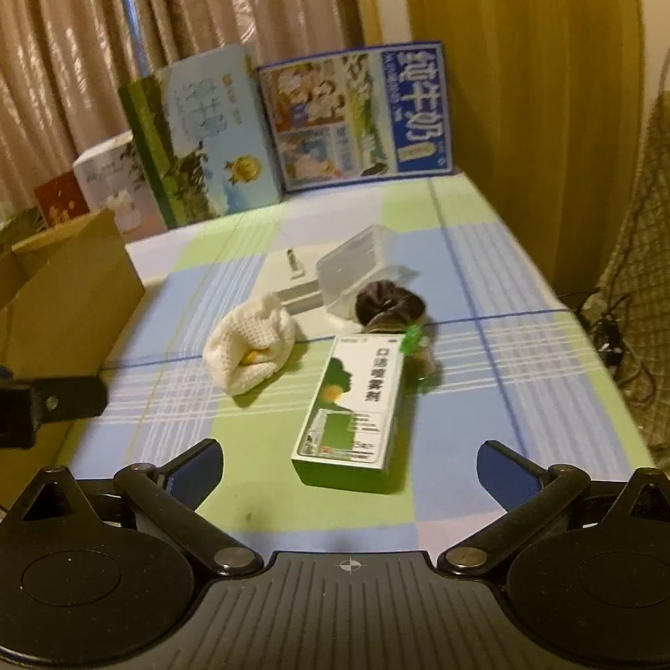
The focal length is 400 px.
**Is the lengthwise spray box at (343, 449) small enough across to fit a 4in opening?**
Yep

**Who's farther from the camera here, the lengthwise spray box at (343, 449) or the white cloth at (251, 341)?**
That would be the white cloth.

